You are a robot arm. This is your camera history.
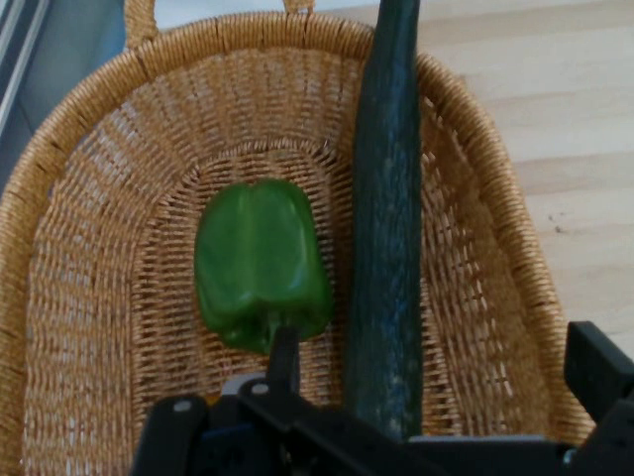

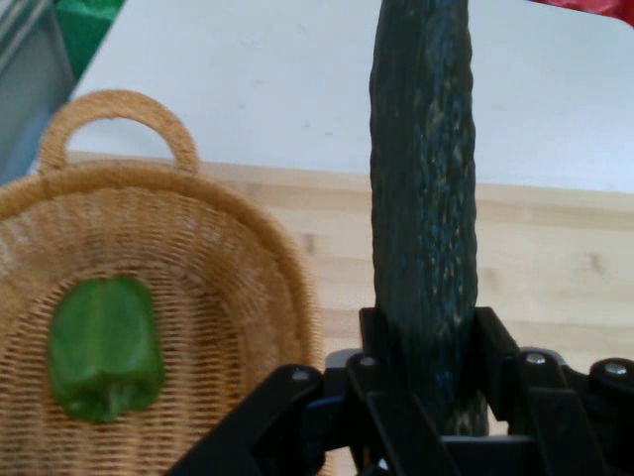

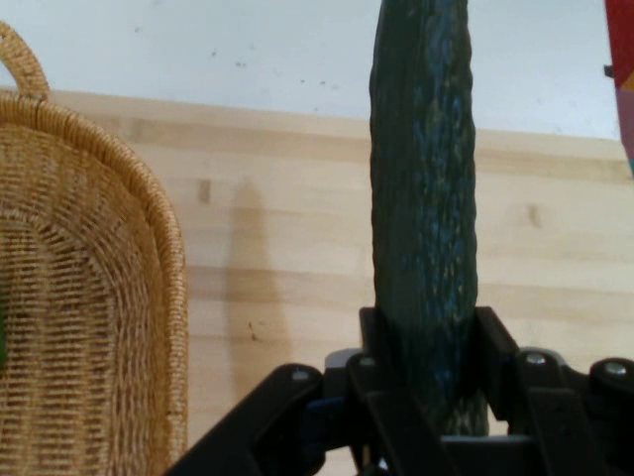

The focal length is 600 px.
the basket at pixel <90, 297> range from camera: 37.6 cm
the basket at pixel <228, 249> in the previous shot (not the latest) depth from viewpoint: 46.1 cm
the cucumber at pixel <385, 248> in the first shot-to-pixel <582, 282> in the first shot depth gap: 4.9 cm
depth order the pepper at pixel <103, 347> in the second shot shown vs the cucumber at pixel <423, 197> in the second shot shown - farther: The pepper
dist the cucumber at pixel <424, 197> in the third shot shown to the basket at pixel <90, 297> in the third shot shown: 27.6 cm
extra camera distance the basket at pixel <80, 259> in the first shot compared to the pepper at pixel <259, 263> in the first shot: 5.6 cm
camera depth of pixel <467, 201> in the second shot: 16.5 cm
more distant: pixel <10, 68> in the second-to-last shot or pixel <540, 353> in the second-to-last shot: Pixel <10, 68> in the second-to-last shot
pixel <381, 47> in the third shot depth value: 17.1 cm
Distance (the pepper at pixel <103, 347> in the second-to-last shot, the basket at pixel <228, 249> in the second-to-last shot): 12.7 cm
